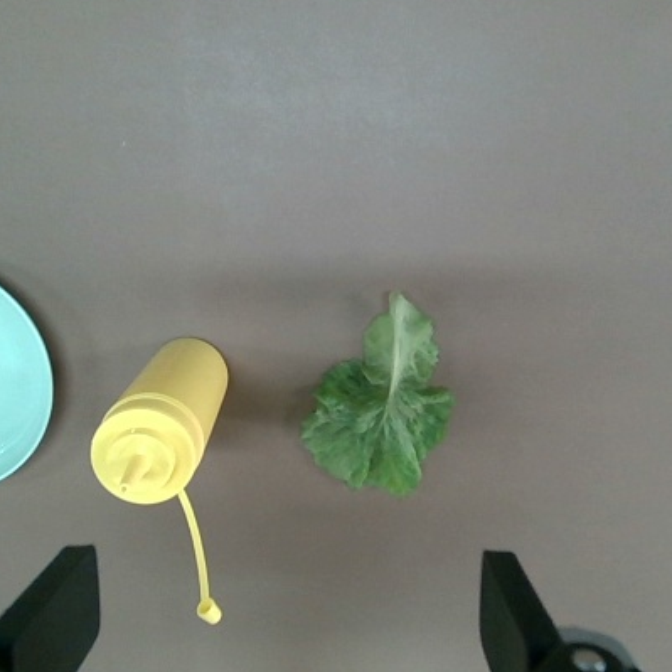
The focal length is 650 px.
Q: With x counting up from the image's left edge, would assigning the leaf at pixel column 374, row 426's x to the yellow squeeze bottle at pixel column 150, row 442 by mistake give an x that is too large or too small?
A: too large
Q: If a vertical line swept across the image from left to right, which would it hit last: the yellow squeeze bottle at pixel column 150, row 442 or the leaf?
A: the leaf
